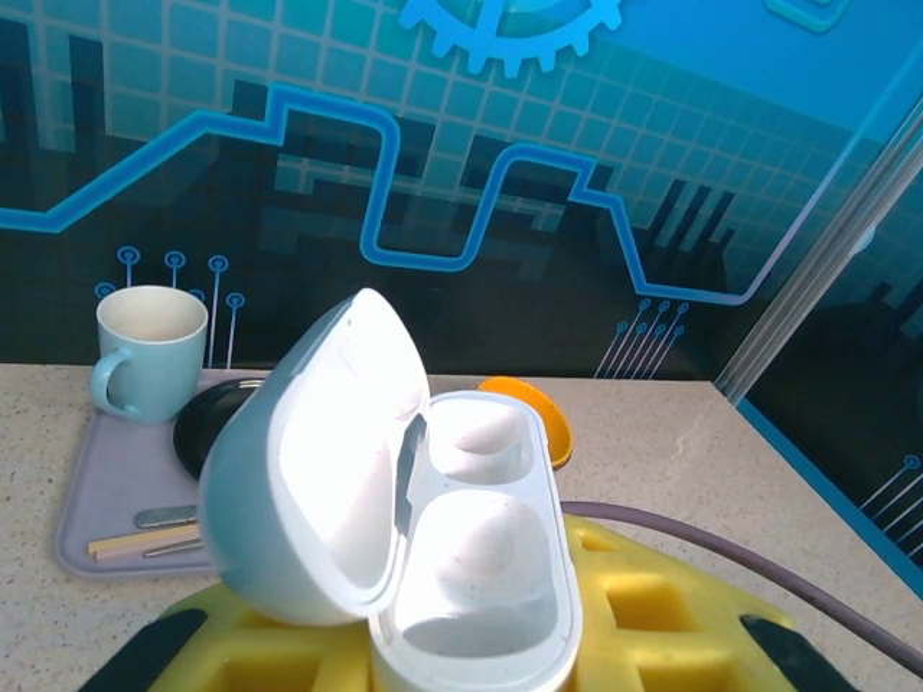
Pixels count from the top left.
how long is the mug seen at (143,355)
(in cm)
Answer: The longest visible dimension of the mug seen at (143,355) is 12.0 centimetres.
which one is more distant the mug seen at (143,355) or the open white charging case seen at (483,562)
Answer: In this photo, of the mug seen at (143,355) and the open white charging case seen at (483,562), the more distant one is the mug.
